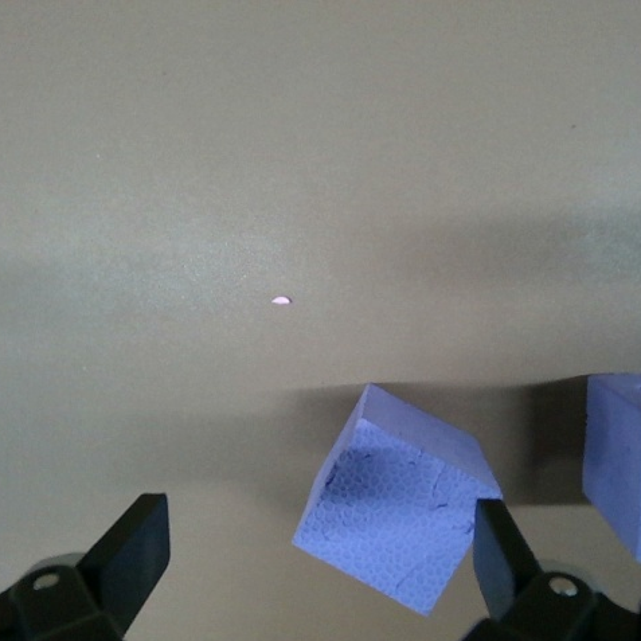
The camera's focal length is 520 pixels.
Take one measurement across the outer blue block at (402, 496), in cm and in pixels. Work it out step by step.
Real size ≈ 7.7 cm
Opposite edges: (358, 578), (443, 422)
Size in the image = √((443 − 358)² + (578 − 422)²) = 178 px
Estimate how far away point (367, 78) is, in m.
0.236
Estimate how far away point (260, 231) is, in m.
0.250
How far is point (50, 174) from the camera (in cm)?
25.3
